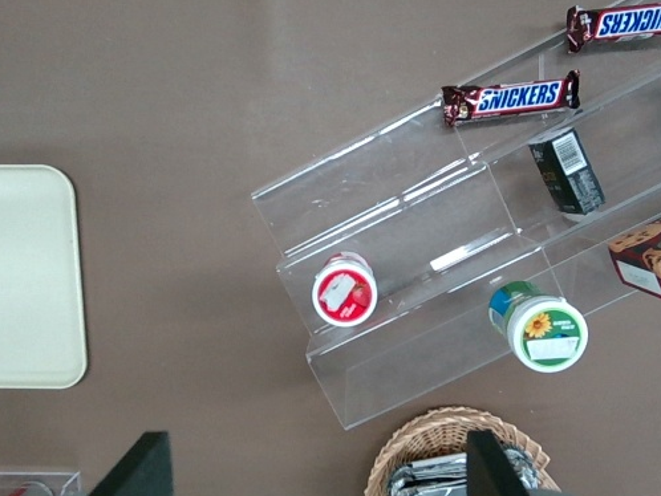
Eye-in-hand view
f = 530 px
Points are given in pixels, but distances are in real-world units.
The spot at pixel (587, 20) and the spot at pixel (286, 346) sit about 46 centimetres from each other.
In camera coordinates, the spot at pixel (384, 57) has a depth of 55 centimetres.
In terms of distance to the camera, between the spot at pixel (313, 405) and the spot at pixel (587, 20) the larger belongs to the spot at pixel (313, 405).
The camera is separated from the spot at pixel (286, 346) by 60 centimetres.
